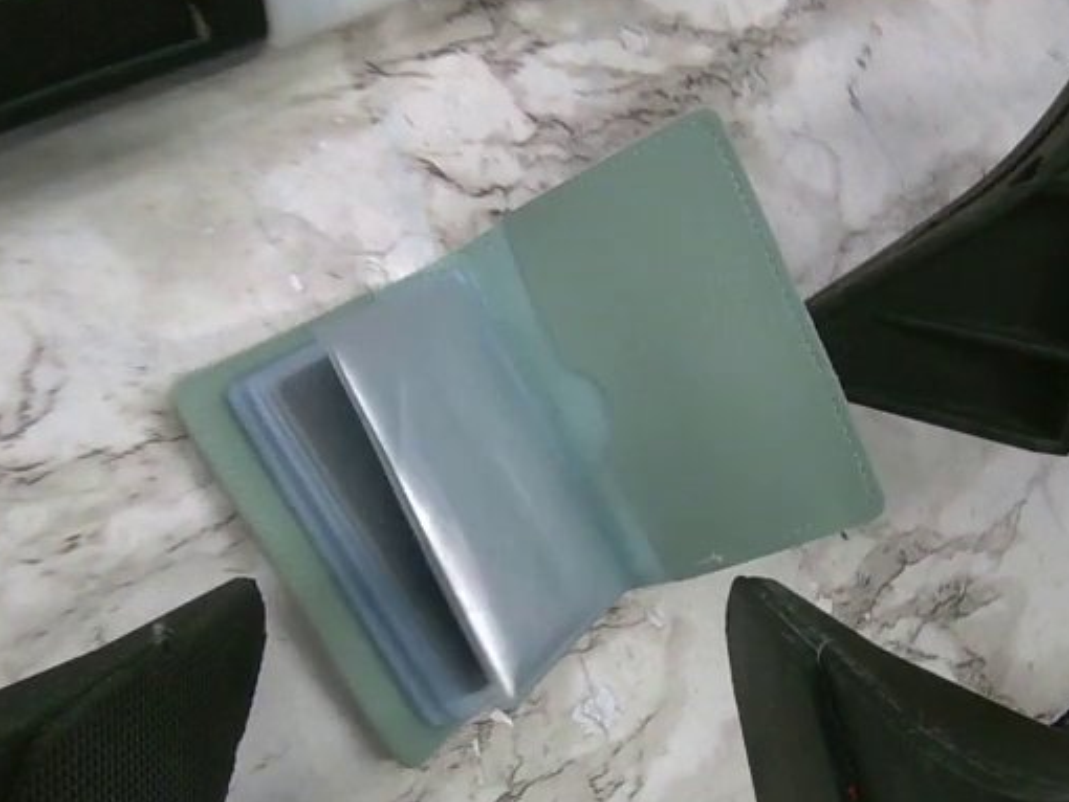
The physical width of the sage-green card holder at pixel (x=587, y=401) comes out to 5 inches.
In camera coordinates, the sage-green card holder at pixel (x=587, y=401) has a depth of 9 inches.
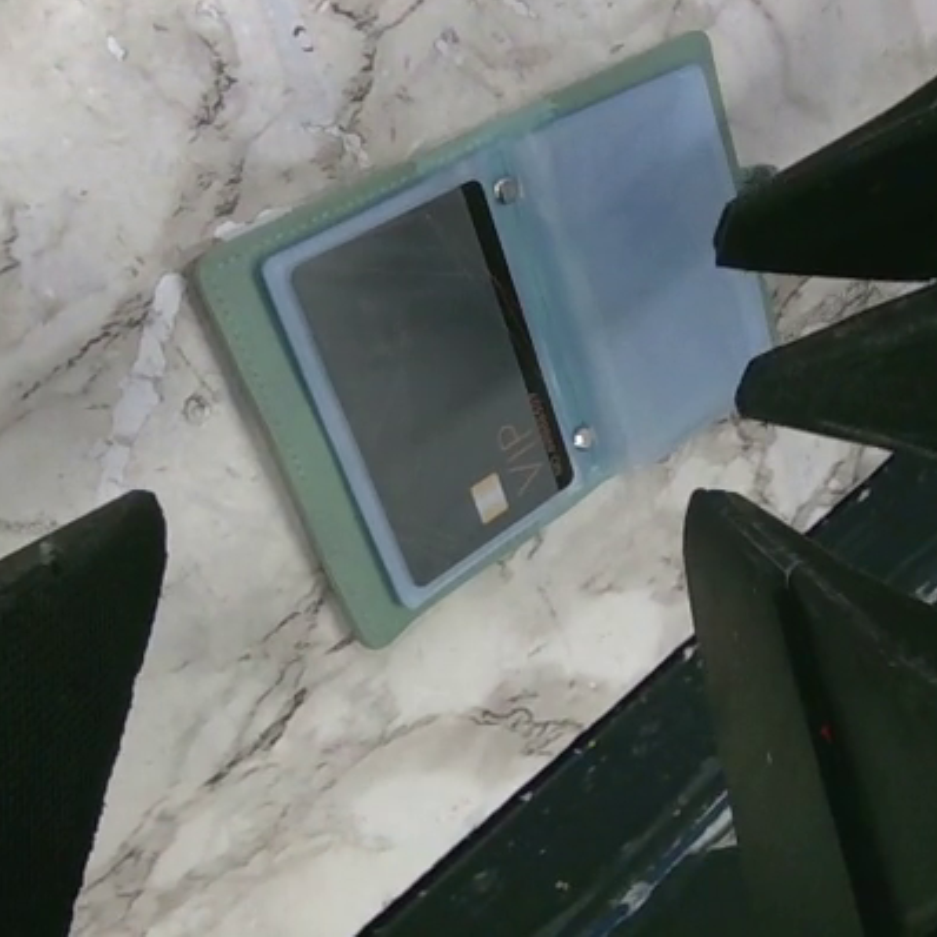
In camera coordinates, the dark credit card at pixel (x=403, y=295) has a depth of 9 inches.
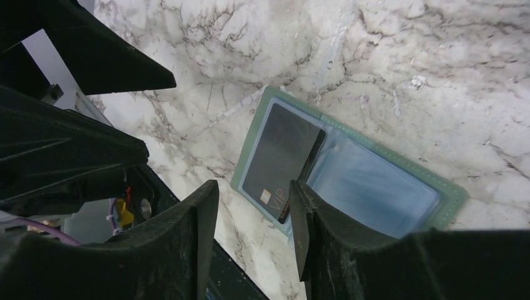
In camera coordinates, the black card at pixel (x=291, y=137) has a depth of 8 inches.
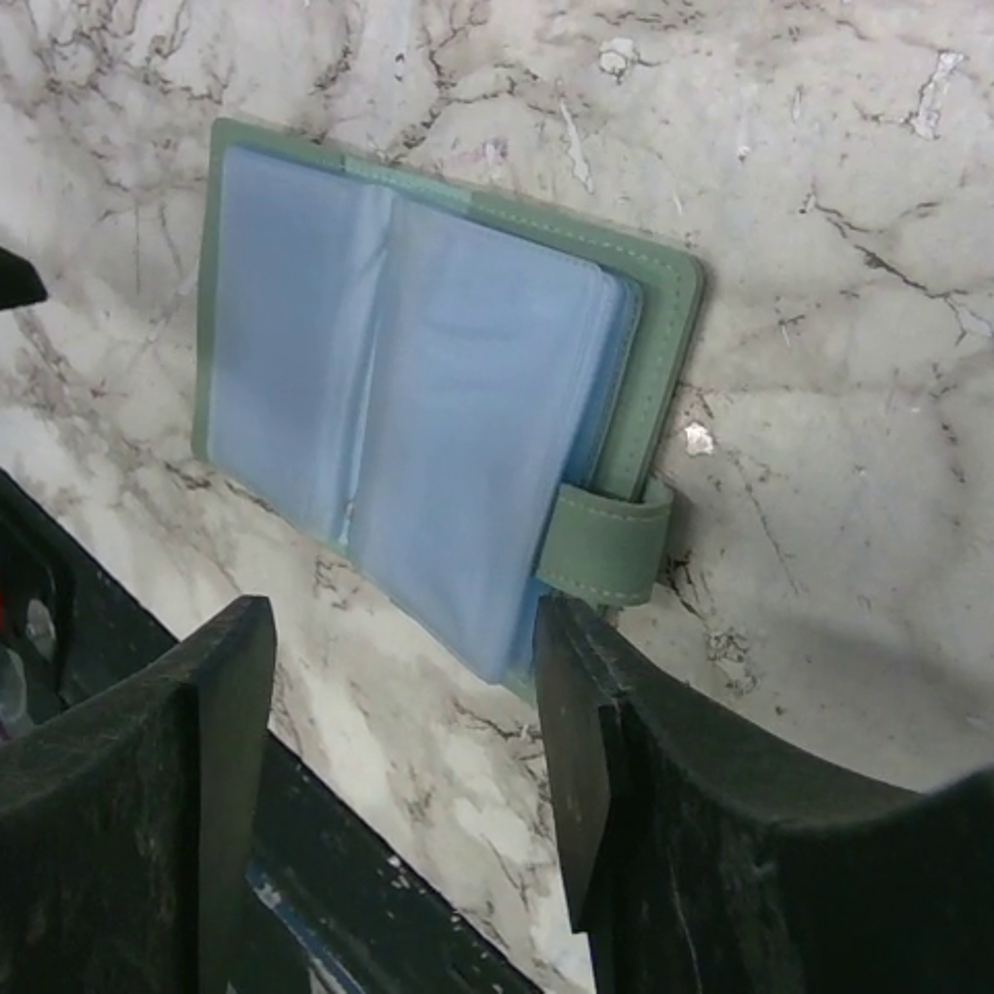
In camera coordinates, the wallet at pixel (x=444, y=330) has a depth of 8 inches.
